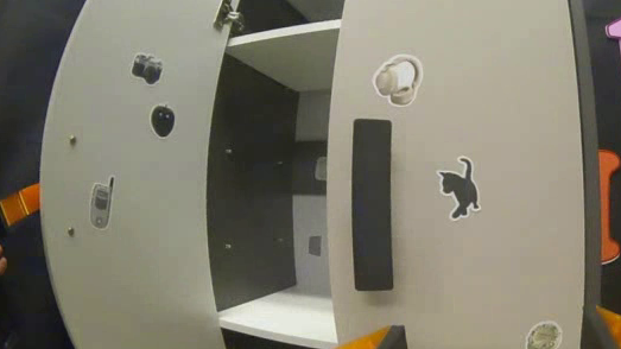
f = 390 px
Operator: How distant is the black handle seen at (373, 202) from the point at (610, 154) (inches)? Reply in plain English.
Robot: The distance from the point at (610, 154) to the black handle seen at (373, 202) is 30.8 in.
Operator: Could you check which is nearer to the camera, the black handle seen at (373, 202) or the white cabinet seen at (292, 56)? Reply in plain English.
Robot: Measured from the camera, the closer of the black handle seen at (373, 202) and the white cabinet seen at (292, 56) is the black handle.
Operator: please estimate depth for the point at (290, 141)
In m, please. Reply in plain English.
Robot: The point at (290, 141) appears at a camera distance of 0.826 m.
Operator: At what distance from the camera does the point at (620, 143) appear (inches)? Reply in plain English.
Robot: The point at (620, 143) lies at roughly 28.8 in from the camera.
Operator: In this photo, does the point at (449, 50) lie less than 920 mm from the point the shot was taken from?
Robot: Yes.
